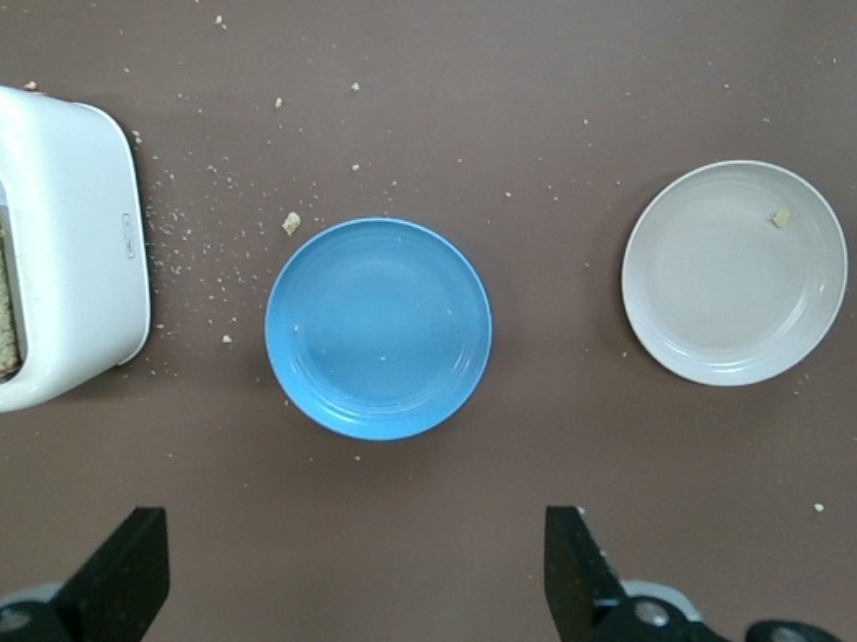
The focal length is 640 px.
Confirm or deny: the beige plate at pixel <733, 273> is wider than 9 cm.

Yep.

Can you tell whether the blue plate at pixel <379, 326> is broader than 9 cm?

Yep.

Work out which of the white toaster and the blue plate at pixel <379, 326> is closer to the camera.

The white toaster.

